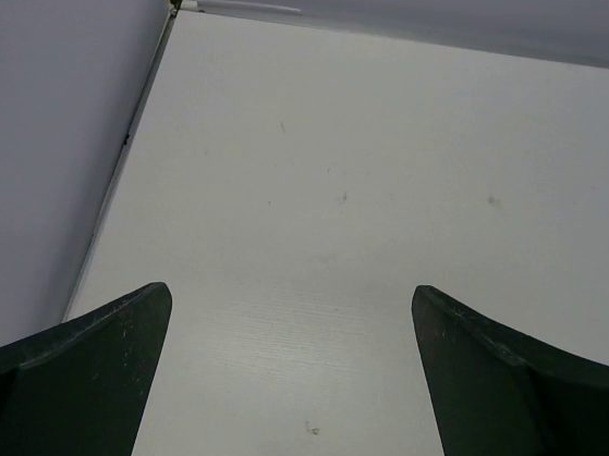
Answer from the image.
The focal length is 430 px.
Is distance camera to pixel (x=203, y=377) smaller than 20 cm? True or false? False
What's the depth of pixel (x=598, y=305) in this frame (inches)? 19.3 in
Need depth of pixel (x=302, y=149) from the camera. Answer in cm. 56.8 cm
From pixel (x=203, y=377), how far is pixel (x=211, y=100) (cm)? 36.9 cm
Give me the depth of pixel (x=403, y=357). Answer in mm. 463 mm
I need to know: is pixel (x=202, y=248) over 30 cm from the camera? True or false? True
